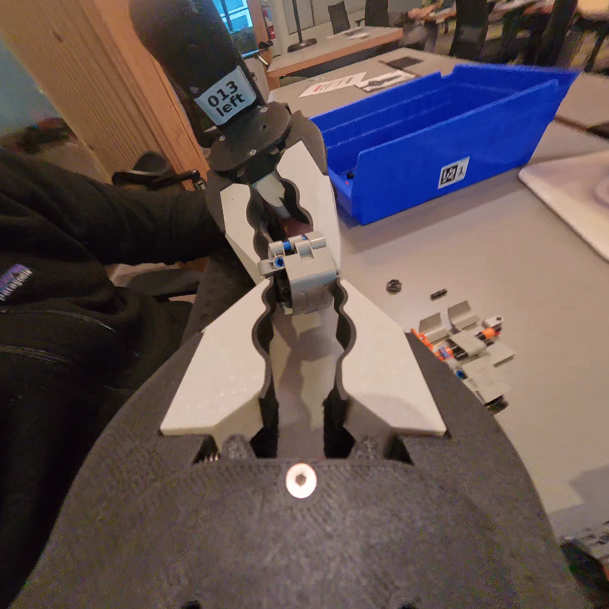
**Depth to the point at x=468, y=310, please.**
229 millimeters

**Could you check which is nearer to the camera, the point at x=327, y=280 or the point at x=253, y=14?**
the point at x=327, y=280

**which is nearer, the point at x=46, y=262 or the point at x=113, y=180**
the point at x=46, y=262

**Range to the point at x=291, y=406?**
223 millimeters

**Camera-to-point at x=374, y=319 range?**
100 millimeters

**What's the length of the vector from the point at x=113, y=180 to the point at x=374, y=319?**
617 millimeters

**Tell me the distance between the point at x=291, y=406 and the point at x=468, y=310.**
180 millimeters

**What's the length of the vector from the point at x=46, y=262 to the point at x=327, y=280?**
284 millimeters

